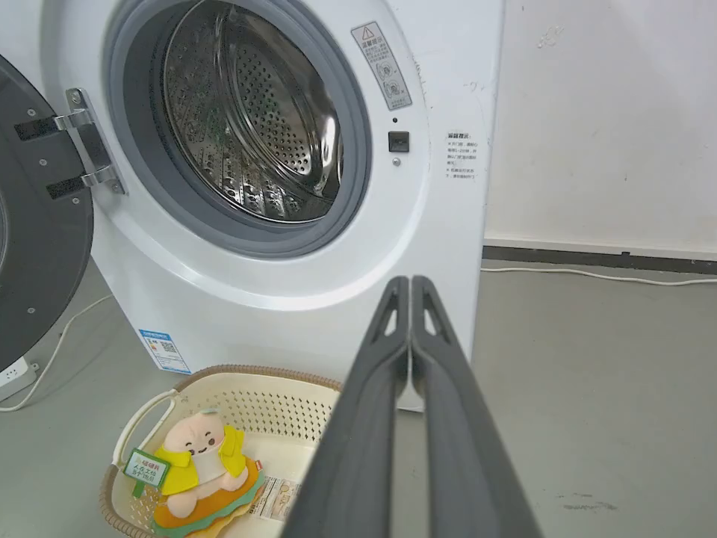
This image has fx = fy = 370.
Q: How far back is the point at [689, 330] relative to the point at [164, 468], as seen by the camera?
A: 22.3 cm
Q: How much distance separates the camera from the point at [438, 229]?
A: 41.2 cm
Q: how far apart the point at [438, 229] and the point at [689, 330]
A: 72.5 cm
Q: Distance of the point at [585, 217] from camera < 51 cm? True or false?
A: False
